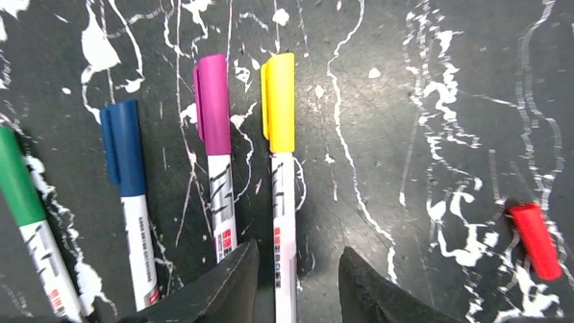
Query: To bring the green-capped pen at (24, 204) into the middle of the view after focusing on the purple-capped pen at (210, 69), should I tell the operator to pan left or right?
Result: left
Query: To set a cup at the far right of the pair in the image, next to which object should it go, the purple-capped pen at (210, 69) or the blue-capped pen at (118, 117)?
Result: the purple-capped pen
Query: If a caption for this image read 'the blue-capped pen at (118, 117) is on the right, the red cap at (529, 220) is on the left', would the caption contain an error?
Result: yes
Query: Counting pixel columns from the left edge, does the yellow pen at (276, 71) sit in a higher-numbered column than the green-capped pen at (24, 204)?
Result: yes
